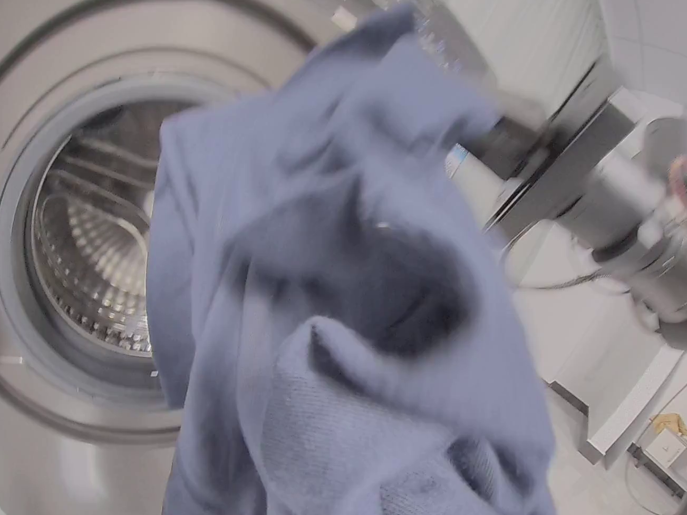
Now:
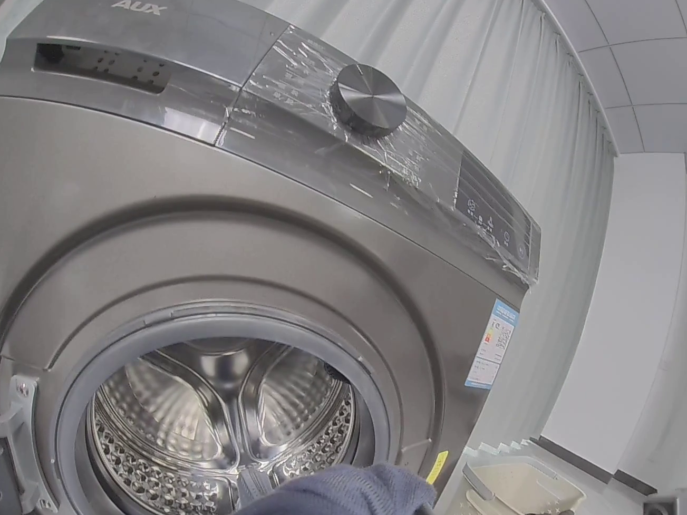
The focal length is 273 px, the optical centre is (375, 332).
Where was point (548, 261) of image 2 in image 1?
hidden
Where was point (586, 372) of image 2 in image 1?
[540, 284]
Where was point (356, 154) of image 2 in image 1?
out of view
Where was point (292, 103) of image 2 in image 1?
out of view
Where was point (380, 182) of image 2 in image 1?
out of view
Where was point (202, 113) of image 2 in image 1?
out of view
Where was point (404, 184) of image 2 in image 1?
out of view
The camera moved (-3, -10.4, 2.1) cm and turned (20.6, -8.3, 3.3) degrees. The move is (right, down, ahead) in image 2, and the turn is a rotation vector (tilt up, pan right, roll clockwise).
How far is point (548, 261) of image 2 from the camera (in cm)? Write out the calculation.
Match in image 1: hidden, so can't triangulate
Estimated depth ≈ 140.2 cm
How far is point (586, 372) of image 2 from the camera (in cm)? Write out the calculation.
Match in image 1: (540, 284)
Lens distortion: too large to triangulate
Estimated depth ≈ 188.6 cm
